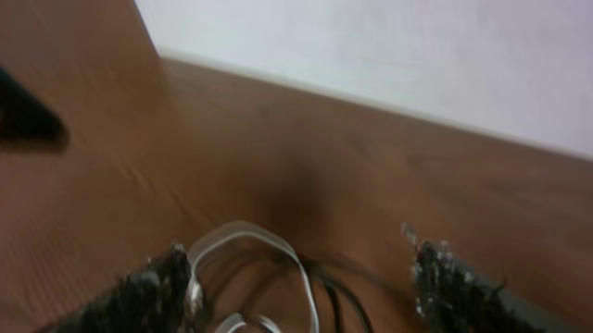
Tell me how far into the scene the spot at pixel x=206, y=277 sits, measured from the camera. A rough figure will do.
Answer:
333 mm.
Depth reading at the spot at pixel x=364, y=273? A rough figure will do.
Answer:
313 mm.
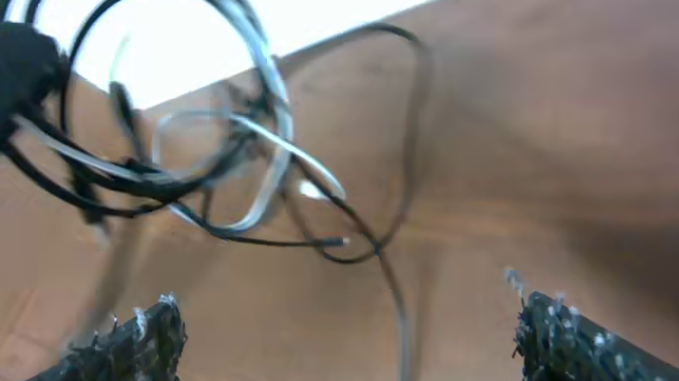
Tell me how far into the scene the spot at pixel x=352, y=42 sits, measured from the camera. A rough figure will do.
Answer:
557 mm.
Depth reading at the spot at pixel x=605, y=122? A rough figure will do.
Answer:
302 mm.
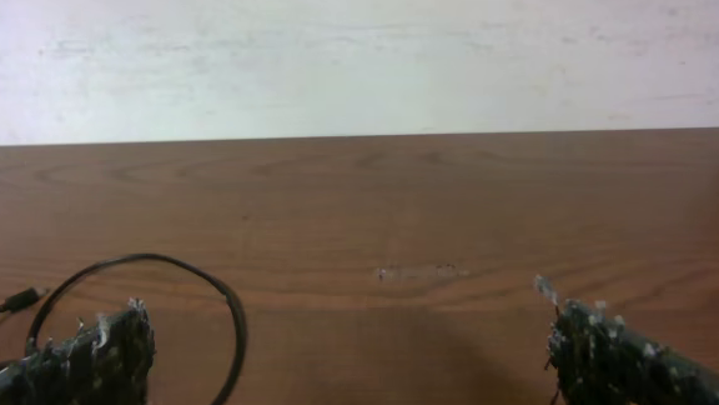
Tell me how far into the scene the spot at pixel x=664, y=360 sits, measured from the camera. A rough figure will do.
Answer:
67 mm.
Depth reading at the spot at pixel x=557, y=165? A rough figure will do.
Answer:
515 mm.
